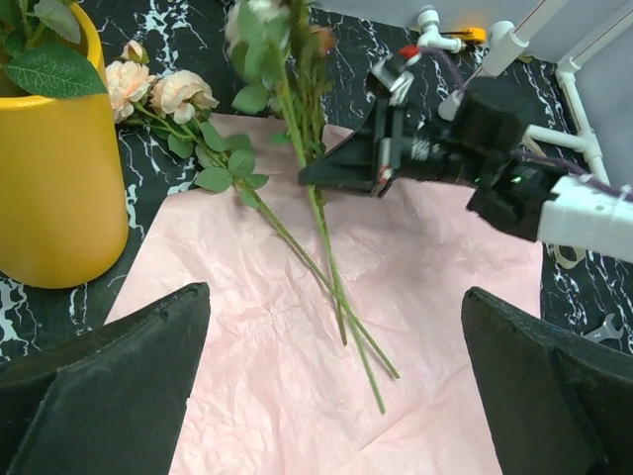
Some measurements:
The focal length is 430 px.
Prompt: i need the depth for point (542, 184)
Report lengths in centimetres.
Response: 41.7 centimetres

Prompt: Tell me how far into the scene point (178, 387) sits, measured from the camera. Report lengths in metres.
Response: 0.124 metres

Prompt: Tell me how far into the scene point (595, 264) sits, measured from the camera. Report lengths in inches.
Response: 29.4 inches

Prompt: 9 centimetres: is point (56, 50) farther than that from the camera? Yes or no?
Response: yes

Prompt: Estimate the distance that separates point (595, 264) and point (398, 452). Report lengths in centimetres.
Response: 53.0 centimetres

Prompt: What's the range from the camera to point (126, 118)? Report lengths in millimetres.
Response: 498 millimetres

